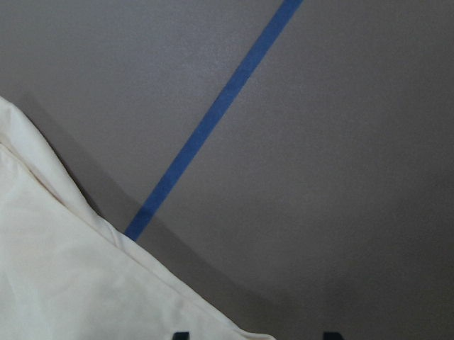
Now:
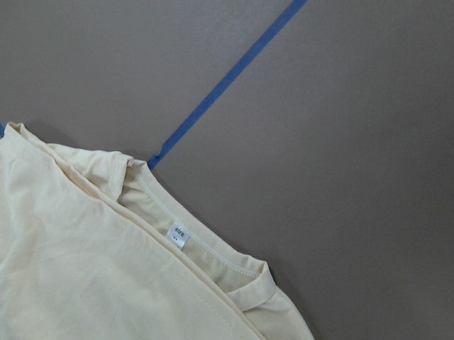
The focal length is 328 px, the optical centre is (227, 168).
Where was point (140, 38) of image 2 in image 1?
[58, 109]
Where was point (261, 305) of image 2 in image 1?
out of view
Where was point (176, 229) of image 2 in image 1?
out of view
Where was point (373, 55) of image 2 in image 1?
[410, 90]
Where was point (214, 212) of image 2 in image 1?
out of view
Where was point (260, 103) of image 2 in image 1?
[242, 186]
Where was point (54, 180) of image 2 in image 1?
out of view
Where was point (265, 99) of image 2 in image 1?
[249, 179]
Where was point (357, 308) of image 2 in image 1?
out of view
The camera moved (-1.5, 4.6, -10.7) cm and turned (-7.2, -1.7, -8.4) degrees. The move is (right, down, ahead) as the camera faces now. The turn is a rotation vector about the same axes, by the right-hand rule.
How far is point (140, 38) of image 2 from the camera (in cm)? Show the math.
Match in image 1: (58, 109)
Lens distortion: small
With the camera's turn undone = (58, 109) rotated by (7.2, 1.7, 8.4) degrees = (78, 42)
Parallax in x = 78 − 140 = -62 px
Pixels from centre = 78 − 227 = -149 px
Depth = (focal length × move right − pixels from centre × move ahead) ÷ parallax = (328 × (-1.5) − (-149) × (-10.7)) ÷ (-62) = (-492 − 1594.3) ÷ (-62) = -2086.3 ÷ (-62) = 33.7 cm
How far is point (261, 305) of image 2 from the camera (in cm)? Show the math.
Match in image 1: out of view, so can't triangulate
Depth ≈ 26.3 cm
